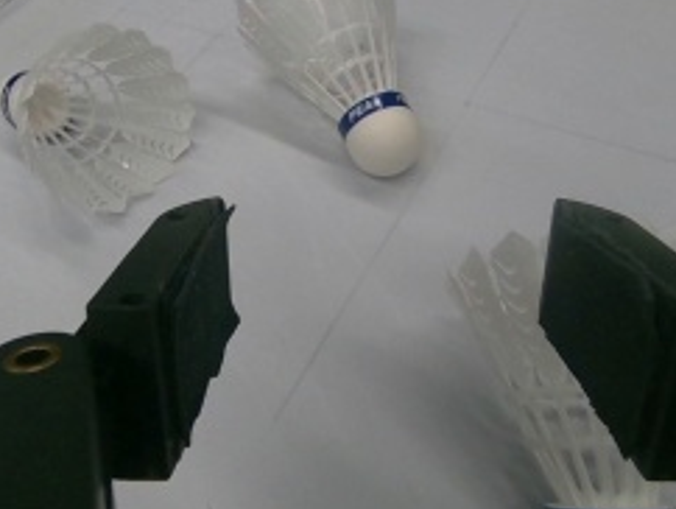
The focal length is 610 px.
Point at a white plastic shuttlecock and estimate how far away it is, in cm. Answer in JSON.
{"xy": [99, 107], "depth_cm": 23.5}
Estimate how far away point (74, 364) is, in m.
0.067
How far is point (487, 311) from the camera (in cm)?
13.6
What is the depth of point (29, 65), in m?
0.281
